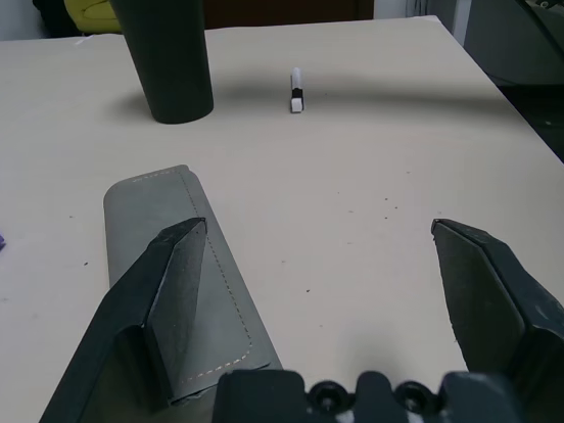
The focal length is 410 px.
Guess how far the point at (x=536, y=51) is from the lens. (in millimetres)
Close to 1835 mm.
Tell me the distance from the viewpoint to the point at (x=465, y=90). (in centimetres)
Looks like 37.7 cm.
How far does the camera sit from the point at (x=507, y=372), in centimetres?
Roughly 7.9 cm.
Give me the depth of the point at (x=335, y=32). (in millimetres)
Roughly 594 mm from the viewpoint.
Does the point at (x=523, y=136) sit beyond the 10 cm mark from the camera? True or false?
true
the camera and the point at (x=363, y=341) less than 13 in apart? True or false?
true
